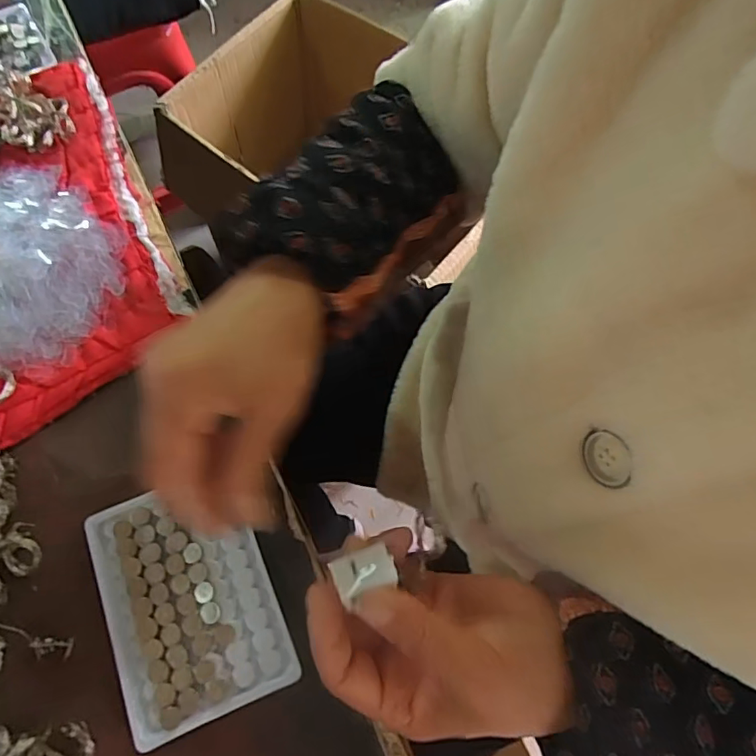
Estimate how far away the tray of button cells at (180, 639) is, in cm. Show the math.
Edge pixels: (140, 494), (219, 719)
Actual size ~ 14.0 cm
Apparent size = sqrt((219 - 140)**2 + (719 - 494)**2) = 238 px
Focal length ~ 520 px
Depth = focal length * actual size / apparent size = 520 * 14.0 / 238 = 30.6 cm
